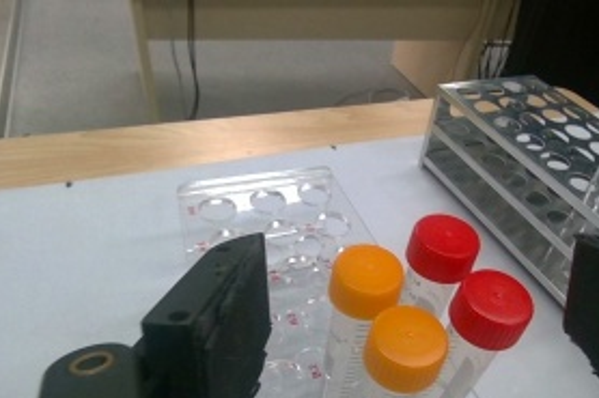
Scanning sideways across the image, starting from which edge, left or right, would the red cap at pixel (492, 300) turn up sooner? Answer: Right
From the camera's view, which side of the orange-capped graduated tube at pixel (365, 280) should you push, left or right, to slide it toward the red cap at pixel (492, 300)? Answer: Left
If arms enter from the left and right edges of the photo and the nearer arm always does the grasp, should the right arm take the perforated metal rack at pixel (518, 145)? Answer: Yes
